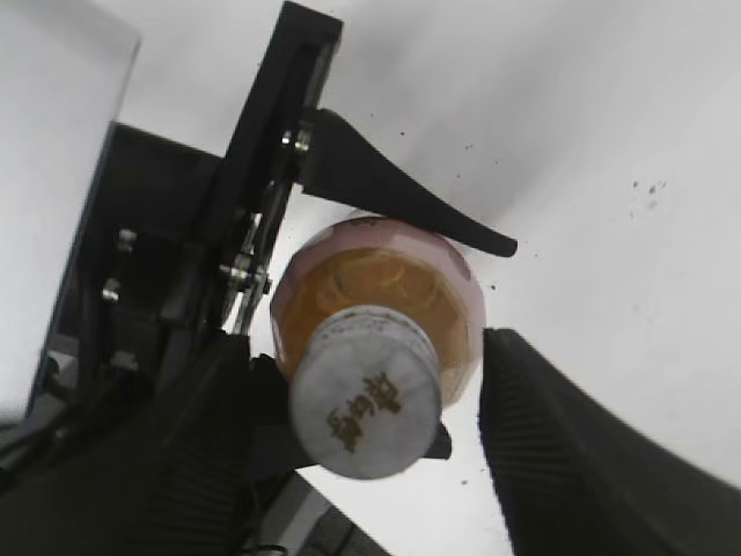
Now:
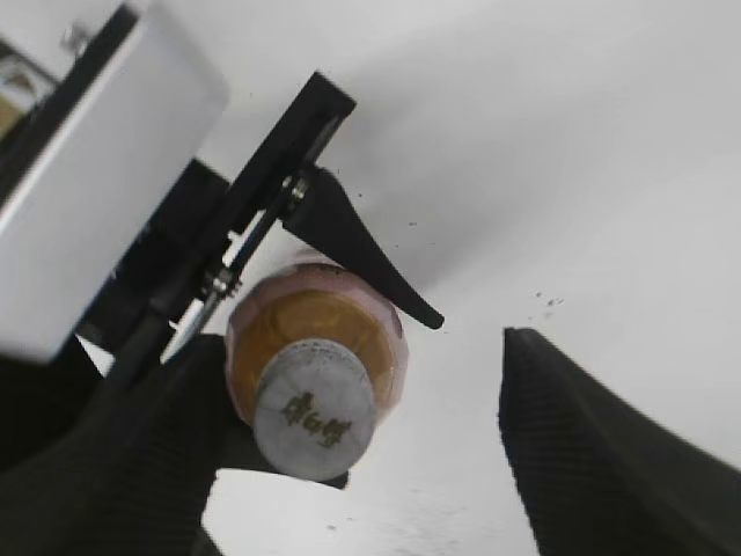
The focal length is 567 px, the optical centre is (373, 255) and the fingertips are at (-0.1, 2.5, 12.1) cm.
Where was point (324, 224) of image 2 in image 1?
[343, 173]
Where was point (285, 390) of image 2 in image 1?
[322, 378]
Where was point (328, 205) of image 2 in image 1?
[340, 151]
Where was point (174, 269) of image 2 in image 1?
[178, 271]
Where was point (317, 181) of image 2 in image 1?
[321, 126]
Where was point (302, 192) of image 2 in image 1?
[306, 144]
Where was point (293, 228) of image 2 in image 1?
[309, 187]
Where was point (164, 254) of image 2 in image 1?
[162, 258]
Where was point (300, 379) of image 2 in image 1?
[335, 364]
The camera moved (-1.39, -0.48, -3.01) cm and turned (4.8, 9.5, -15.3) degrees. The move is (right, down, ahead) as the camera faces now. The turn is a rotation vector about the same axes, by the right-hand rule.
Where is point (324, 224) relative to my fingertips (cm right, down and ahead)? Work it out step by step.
Same point in image 1: (343, 173)
Lens distortion: small
With the camera's turn undone = (343, 173) rotated by (-4.8, -9.5, 15.3) degrees = (266, 202)
Disparity in x = 266 - 324 = -58 px
Pixels from centre = 266 - 373 = -107 px
Depth = (focal length × move right - pixels from centre × move ahead) / disparity = (567 × (-1.39) - (-107) × (-3.01)) / (-58) = (-788.13 - 322.07) / (-58) = -1110.2 / (-58) = 19.1 cm
Right of the camera = (x - centre x) × depth / focal length = (324 - 373) × 19.1 / 567 = -1.7 cm
Down from the camera = (y - centre y) × depth / focal length = (224 - 255) × 19.1 / 567 = -1.0 cm
From the fingertips = (right, down, depth) - fingertips = (-1.7, -1.0, 19.1) - (-0.1, 2.5, 12.1) = (-1.6, -3.5, 7.0) cm
Is that point where the fingertips would close? no
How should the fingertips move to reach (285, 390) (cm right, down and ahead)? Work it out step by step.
Same point in image 1: (322, 378)
Lens distortion: small
With the camera's turn undone = (322, 378) rotated by (-4.8, -9.5, 15.3) degrees = (184, 402)
Disparity in x = 184 - 285 = -101 px
Pixels from centre = 184 - 373 = -189 px
Depth = (focal length × move right - pixels from centre × move ahead) / disparity = (567 × (-1.39) - (-189) × (-3.01)) / (-101) = (-788.13 - 568.89) / (-101) = -1357.02 / (-101) = 13.4 cm
Right of the camera = (x - centre x) × depth / focal length = (285 - 373) × 13.4 / 567 = -2.1 cm
Down from the camera = (y - centre y) × depth / focal length = (390 - 255) × 13.4 / 567 = 3.2 cm
From the fingertips = (right, down, depth) - fingertips = (-2.1, 3.2, 13.4) - (-0.1, 2.5, 12.1) = (-2.0, 0.7, 1.3) cm
Is that point where the fingertips would close? maybe
